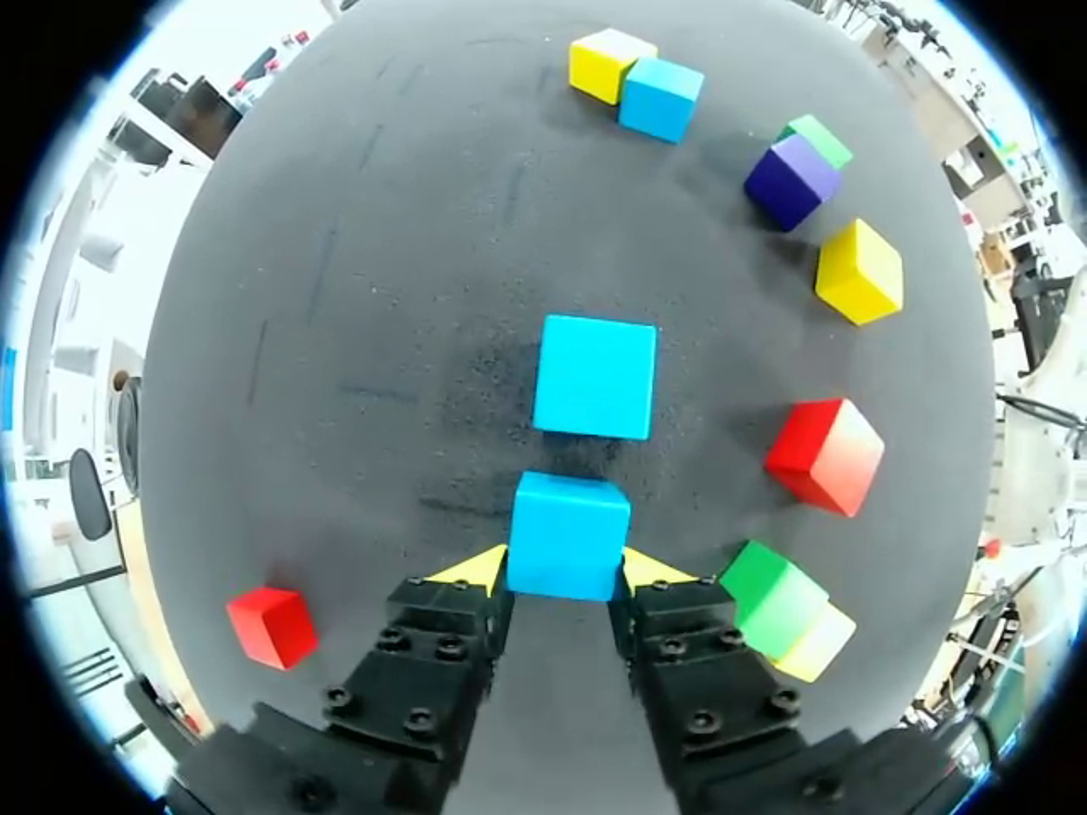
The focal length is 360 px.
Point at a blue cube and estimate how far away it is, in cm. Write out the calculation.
Pixel: (568, 525)
Opposite edges: (509, 530), (623, 547)
Apparent size = √((623 − 509)² + (547 − 530)²) = 115 px
Real size ≈ 3.0 cm
Distance from the camera = focal length × real size / apparent size = 360 × 3.0 / 115 = 9.4 cm
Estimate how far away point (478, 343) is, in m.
0.12
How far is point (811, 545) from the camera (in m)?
0.12
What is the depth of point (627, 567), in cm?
8.8
